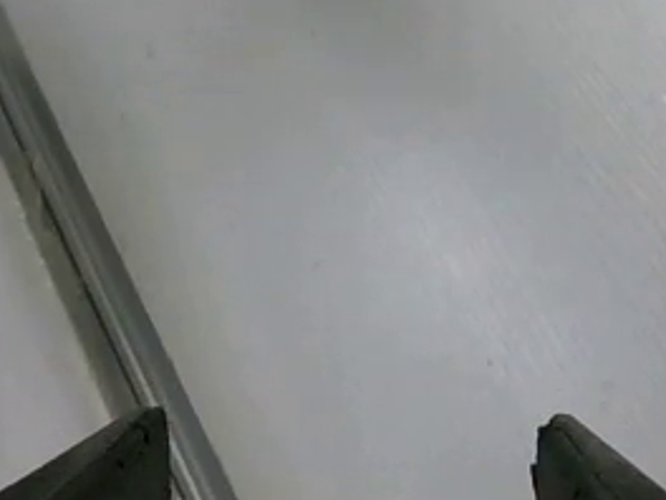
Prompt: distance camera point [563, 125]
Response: 37.9 cm

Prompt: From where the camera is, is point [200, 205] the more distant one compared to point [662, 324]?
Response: yep

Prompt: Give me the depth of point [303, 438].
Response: 45.8 cm

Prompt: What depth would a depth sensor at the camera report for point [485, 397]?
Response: 39.5 cm

